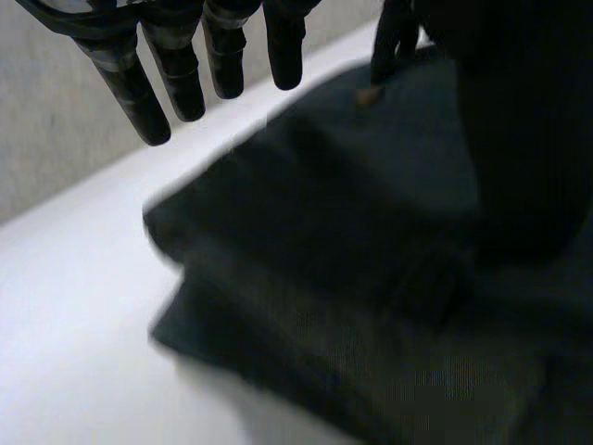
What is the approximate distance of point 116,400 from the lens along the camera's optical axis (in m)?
0.27

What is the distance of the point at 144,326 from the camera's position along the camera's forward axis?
1.031ft

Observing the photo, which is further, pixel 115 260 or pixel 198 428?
pixel 115 260

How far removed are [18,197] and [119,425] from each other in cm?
50.3

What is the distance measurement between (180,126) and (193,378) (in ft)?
1.61

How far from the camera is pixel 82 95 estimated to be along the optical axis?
22.78 inches

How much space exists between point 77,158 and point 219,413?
53.5 cm

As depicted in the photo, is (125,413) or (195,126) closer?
(125,413)

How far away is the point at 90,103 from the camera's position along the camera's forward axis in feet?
1.93

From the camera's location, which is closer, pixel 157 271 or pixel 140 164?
pixel 157 271

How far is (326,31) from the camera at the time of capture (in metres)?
0.73

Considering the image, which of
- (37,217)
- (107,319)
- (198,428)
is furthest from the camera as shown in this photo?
(37,217)

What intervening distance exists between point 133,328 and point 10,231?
35.4cm

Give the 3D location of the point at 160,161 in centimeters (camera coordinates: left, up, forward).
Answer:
(20.9, 9.8, 55.6)

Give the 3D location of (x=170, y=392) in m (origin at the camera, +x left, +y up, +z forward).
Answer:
(0.093, -0.123, 0.266)

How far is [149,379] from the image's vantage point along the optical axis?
276 mm

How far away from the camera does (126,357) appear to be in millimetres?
295

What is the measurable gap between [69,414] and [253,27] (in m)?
0.65

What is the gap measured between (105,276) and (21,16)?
426 mm

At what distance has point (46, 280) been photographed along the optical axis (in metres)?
0.38

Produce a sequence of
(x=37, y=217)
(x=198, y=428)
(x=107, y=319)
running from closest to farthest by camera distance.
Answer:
1. (x=198, y=428)
2. (x=107, y=319)
3. (x=37, y=217)

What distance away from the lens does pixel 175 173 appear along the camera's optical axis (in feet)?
1.67

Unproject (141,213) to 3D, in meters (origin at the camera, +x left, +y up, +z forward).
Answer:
(0.193, 0.015, 0.448)
